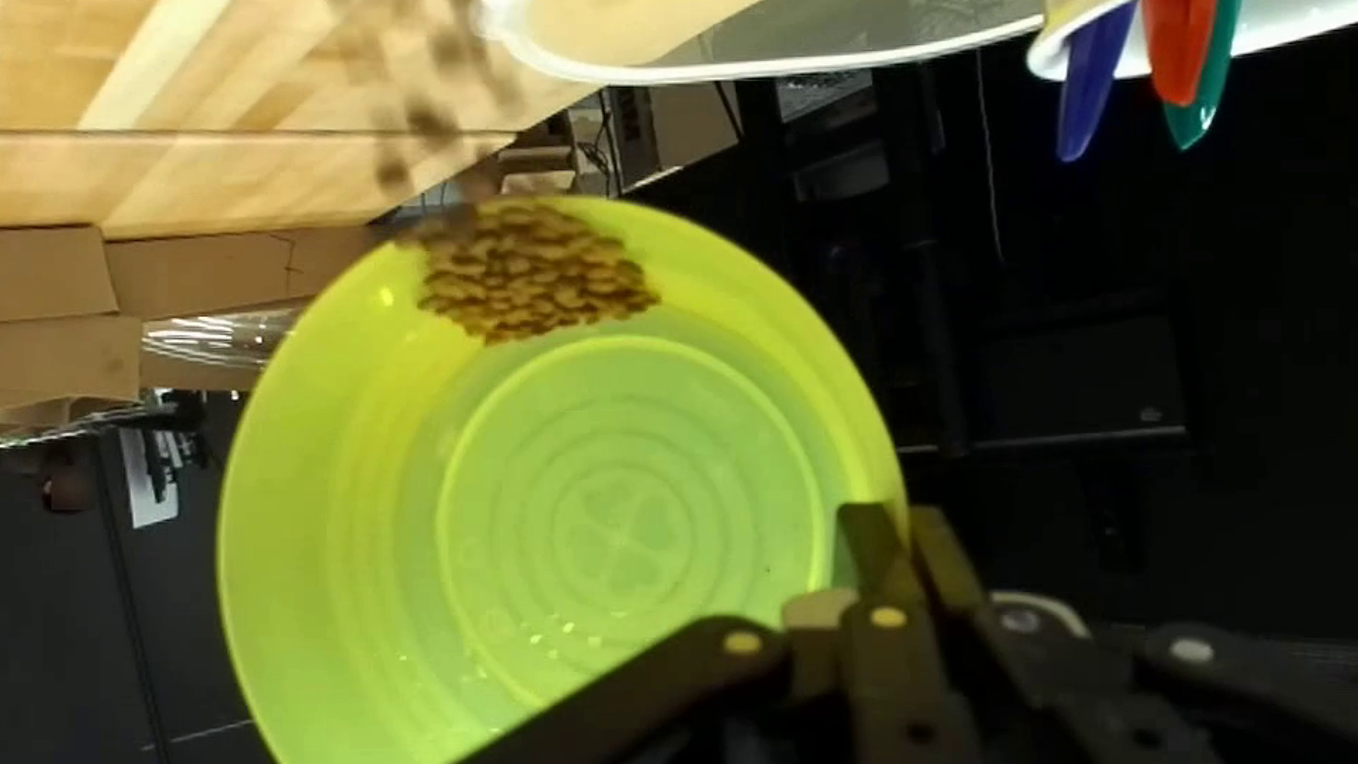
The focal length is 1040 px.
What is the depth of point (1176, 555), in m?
1.277
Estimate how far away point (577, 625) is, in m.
0.201
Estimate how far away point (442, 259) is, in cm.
18.7
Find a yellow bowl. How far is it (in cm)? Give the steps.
Position in the image: (520, 500)
Opposite edges: (222, 604), (817, 317)
Size in pixels = √((817 − 222)² + (604 − 317)²) = 661 px
Real size ≈ 11.8 cm
Distance = focal length × real size / size in pixels = 1040 × 11.8 / 661 = 18.6 cm
